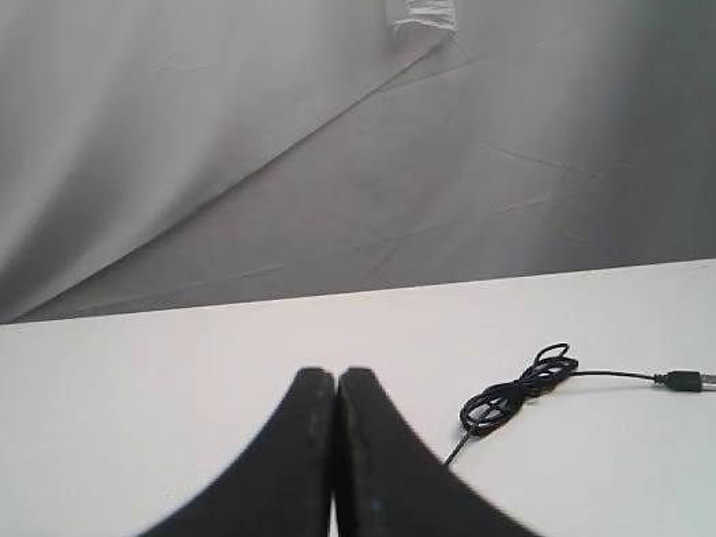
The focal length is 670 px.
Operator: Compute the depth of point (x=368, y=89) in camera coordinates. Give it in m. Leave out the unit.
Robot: 1.091
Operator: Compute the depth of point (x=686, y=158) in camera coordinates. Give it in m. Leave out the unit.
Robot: 1.024
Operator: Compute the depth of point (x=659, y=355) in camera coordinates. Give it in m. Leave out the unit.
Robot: 0.518
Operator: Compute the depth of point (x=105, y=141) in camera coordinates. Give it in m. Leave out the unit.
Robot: 1.205
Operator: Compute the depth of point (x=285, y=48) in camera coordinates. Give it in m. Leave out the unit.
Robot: 1.085
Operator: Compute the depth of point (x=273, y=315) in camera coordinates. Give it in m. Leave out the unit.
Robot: 0.726
